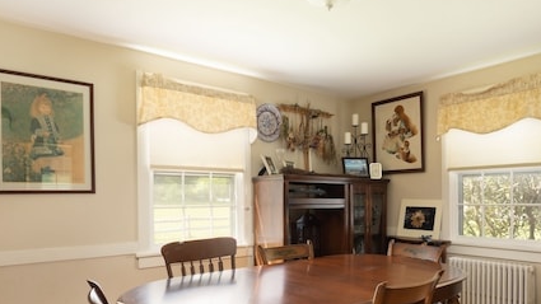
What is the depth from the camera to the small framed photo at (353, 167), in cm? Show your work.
Edge pixels: (342, 166), (368, 166)
Physical span across the view ≈ 28.9 cm
Span in pixels = 368 − 342 = 26 px
Focal length ≈ 410 px
Depth = focal length × physical span ÷ span in pixels = 410 × 28.9 ÷ 26 = 455.7 cm
